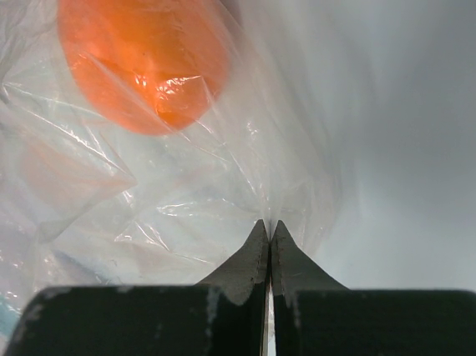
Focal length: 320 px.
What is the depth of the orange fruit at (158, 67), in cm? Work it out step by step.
Real size ≈ 8.3 cm
Opposite edges: (69, 67), (229, 67)
Size in pixels = 229 − 69 = 160 px
Distance from the camera = focal length × real size ÷ size in pixels = 320 × 8.3 ÷ 160 = 16.6 cm
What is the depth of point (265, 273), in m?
0.090
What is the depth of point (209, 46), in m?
0.160
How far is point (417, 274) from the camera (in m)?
0.182
